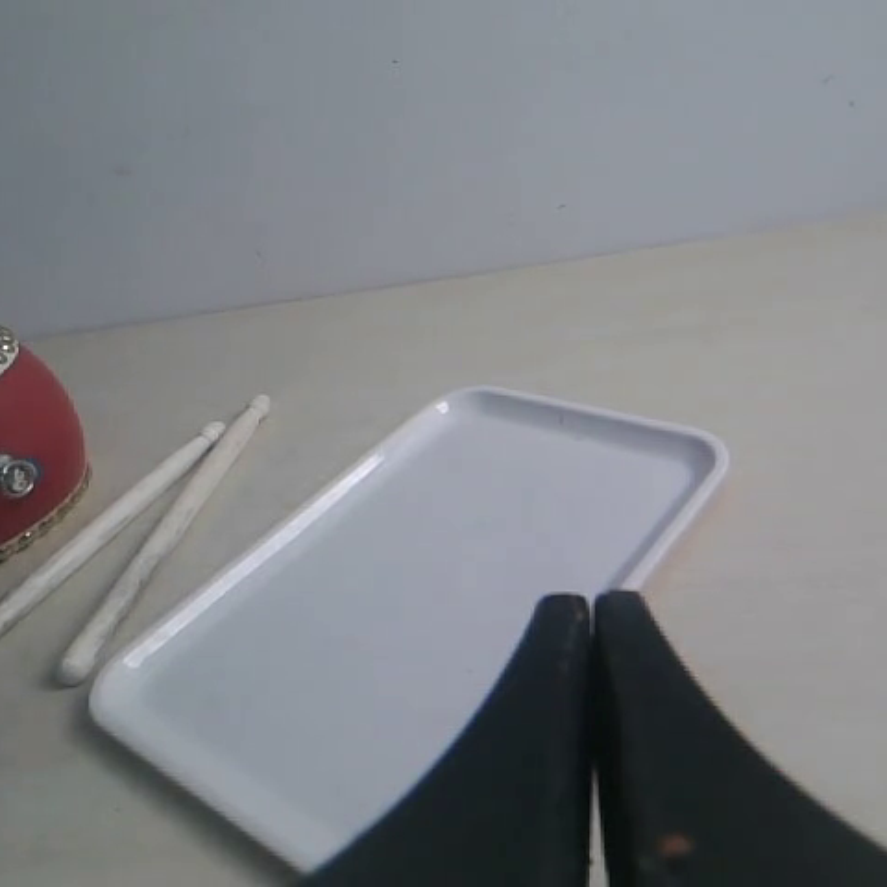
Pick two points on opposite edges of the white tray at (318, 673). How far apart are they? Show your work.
Actual size: about 25.7 cm
Edges: (186, 787), (638, 420)
Size in pixels = sqrt((638 - 186)^2 + (787 - 420)^2) = 582 px
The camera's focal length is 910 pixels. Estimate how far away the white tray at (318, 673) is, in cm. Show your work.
Distance = focal length * actual size / size in pixels = 910 * 25.7 / 582 = 40.2 cm
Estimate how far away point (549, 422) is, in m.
0.497
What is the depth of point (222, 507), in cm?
50.2
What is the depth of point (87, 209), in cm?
70.8
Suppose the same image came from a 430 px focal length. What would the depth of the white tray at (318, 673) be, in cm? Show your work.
Distance = focal length * actual size / size in pixels = 430 * 25.7 / 582 = 19.0 cm
